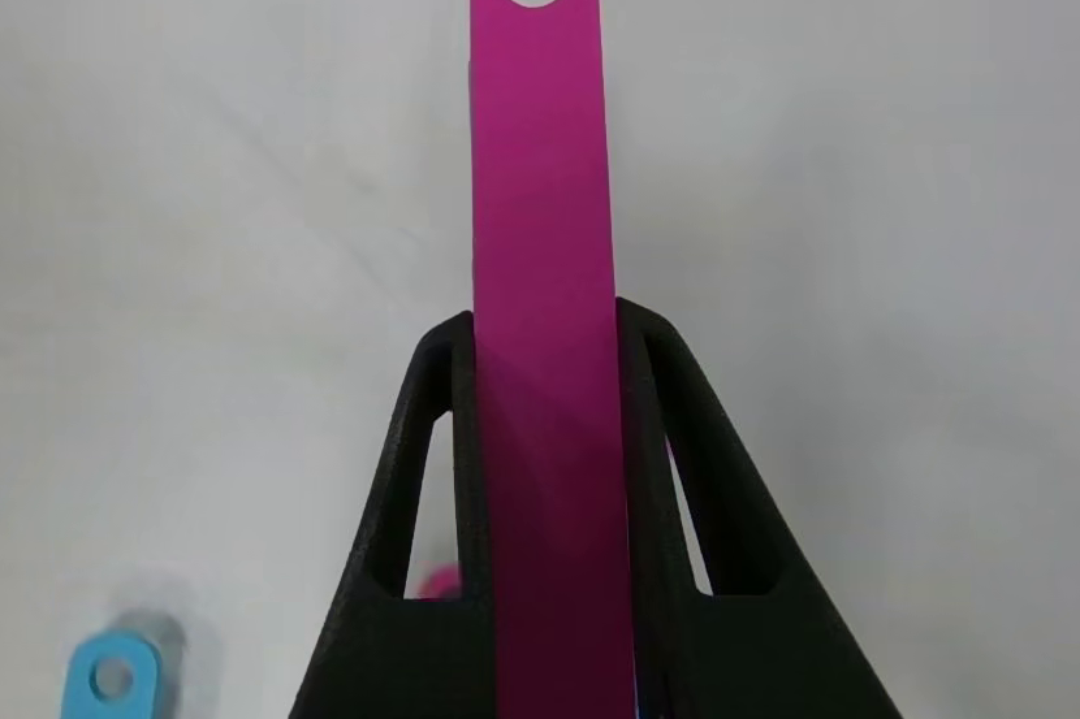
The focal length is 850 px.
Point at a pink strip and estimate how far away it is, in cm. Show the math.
Pixel: (543, 263)
Edges: (477, 343), (616, 336)
Size in pixels = √((616 − 477)² + (343 − 336)²) = 139 px
Real size ≈ 2.0 cm
Distance from the camera = focal length × real size / size in pixels = 850 × 2.0 / 139 = 12.2 cm
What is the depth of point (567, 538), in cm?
11.5
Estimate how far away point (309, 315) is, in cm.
21.0
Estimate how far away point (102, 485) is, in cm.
20.2
